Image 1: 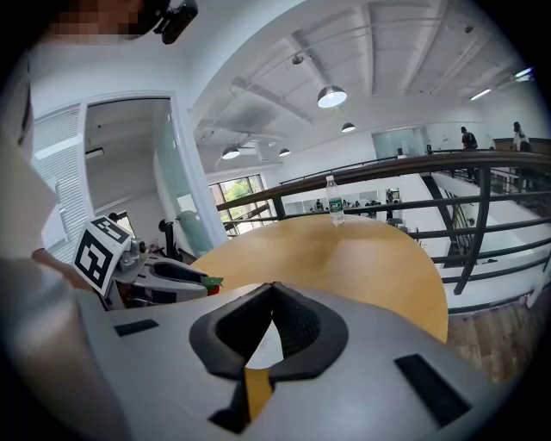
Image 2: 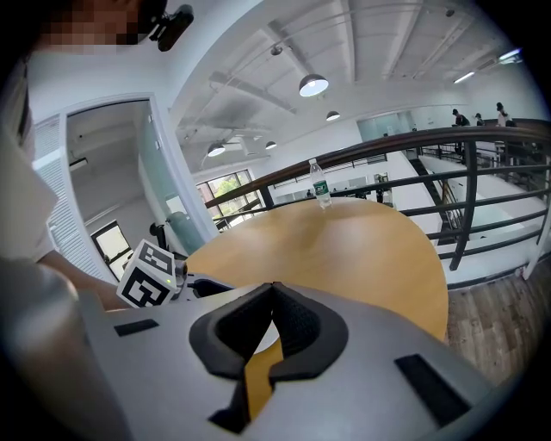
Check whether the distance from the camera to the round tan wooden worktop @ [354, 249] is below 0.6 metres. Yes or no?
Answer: yes
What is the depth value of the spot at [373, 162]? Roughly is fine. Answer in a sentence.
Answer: The distance from the camera to the spot at [373, 162] is 4.2 metres.
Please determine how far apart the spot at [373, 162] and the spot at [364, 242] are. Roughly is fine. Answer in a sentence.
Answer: The real-world distance between the spot at [373, 162] and the spot at [364, 242] is approximately 5.8 metres.
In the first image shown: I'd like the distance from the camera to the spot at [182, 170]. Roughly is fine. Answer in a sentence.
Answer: From the lens, the spot at [182, 170] is about 1.1 metres away.
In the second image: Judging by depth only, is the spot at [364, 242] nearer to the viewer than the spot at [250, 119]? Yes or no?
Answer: yes
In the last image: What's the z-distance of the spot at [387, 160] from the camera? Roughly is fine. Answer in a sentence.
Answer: Measured from the camera, the spot at [387, 160] is 3.9 metres away.
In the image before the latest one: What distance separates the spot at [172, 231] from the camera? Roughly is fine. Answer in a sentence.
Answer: The depth of the spot at [172, 231] is 1.8 metres.
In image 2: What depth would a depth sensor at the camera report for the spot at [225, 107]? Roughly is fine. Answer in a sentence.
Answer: By my estimate, the spot at [225, 107] is 2.9 metres from the camera.
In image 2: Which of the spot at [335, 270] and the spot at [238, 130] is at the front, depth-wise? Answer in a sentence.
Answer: From the camera's viewpoint, the closer of the spot at [335, 270] and the spot at [238, 130] is the spot at [335, 270].
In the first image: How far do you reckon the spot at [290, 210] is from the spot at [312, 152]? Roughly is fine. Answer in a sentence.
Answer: The spot at [290, 210] and the spot at [312, 152] sit about 3.2 metres from each other.
